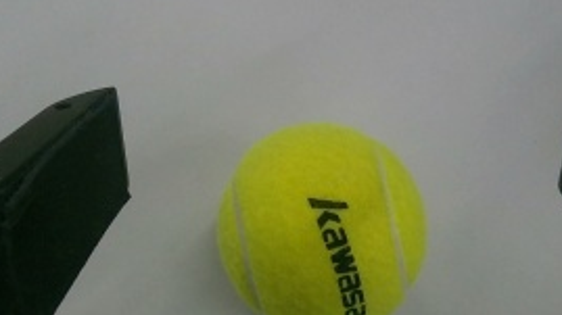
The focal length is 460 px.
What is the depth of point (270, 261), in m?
0.119
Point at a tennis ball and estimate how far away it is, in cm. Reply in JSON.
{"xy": [320, 217], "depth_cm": 11.8}
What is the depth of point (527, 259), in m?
0.199
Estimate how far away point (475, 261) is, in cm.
19.2
